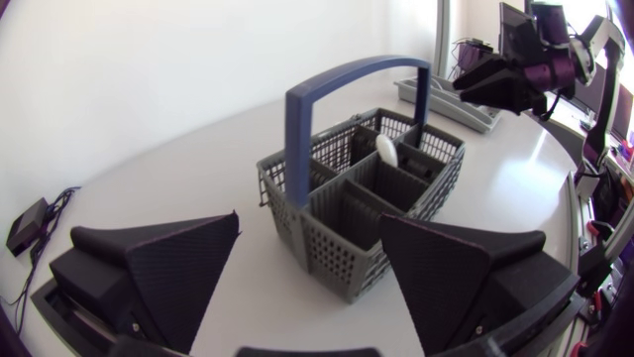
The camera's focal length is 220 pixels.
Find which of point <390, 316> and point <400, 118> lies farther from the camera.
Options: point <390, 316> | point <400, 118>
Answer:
point <400, 118>
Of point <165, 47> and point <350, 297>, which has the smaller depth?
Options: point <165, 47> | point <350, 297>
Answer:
point <350, 297>
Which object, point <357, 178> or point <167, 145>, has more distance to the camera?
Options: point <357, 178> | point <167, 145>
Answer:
point <167, 145>
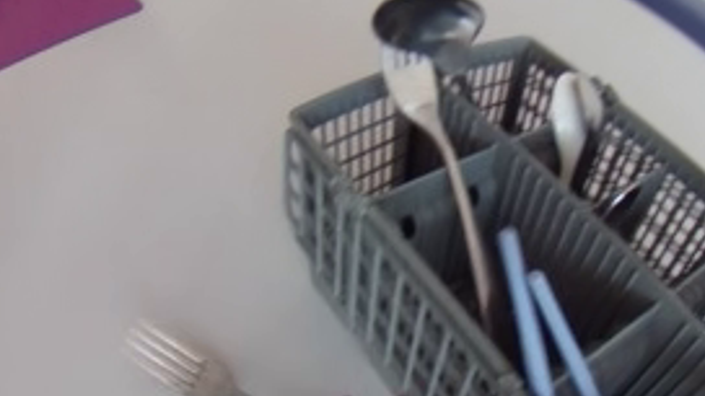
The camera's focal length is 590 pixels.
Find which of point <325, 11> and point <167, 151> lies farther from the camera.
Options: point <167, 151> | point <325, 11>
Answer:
point <325, 11>
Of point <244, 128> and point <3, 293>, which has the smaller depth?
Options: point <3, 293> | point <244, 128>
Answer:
point <3, 293>
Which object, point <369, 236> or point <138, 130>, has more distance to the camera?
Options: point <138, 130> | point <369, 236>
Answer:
point <138, 130>
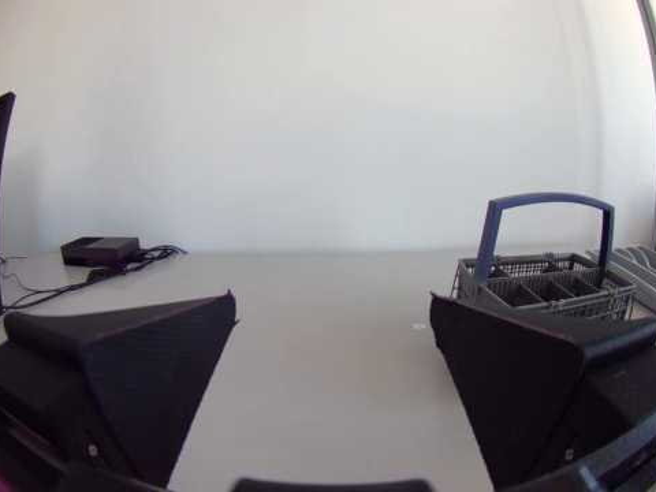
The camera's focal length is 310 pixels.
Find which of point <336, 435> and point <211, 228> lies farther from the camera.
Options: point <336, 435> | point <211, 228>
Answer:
point <211, 228>
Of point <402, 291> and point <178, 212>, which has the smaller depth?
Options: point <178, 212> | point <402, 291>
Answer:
point <402, 291>
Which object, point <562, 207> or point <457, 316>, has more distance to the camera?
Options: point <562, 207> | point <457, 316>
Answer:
point <562, 207>
